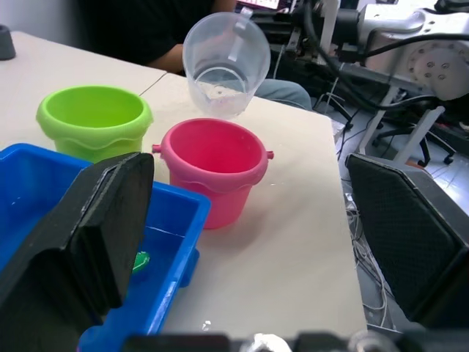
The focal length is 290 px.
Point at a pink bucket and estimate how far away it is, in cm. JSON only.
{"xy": [215, 159], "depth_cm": 35.5}
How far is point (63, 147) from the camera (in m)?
0.287
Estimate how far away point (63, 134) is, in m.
0.276
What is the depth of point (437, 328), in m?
0.062
